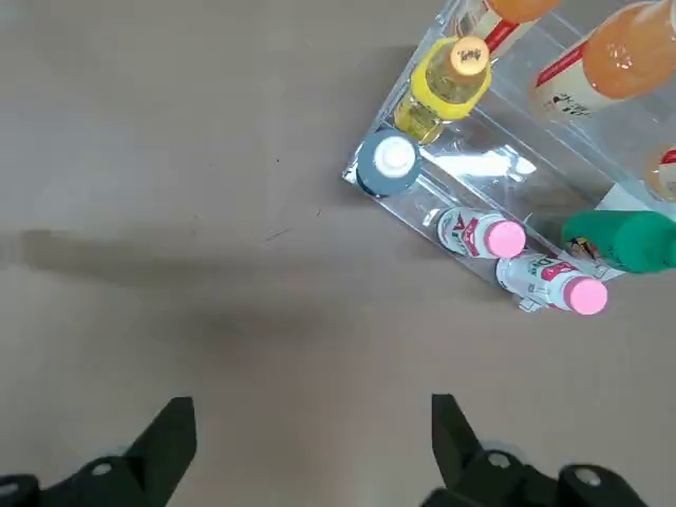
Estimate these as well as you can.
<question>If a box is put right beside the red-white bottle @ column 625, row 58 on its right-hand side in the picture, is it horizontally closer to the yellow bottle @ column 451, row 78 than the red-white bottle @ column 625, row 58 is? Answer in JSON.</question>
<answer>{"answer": "no"}</answer>
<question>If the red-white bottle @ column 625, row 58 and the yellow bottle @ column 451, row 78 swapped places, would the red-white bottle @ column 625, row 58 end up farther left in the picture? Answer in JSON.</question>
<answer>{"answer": "yes"}</answer>
